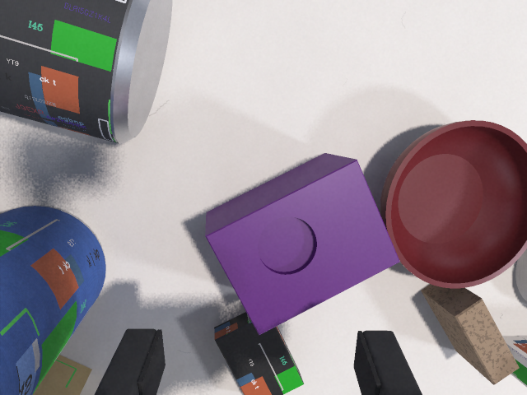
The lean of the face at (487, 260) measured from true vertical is 21°.
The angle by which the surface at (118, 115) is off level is 60°.
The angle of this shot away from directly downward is 13°.
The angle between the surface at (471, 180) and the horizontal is 0°.
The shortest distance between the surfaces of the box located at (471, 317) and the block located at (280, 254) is 5.5 centimeters.
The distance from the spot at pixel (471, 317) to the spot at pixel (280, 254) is 11.5 centimeters.
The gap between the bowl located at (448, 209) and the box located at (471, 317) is 0.4 centimeters.
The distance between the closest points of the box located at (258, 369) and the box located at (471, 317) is 8.9 centimeters.
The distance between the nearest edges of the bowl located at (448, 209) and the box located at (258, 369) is 7.5 centimeters.
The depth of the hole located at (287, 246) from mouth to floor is 0.3 centimeters.
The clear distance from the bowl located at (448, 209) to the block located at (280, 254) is 0.6 centimeters.
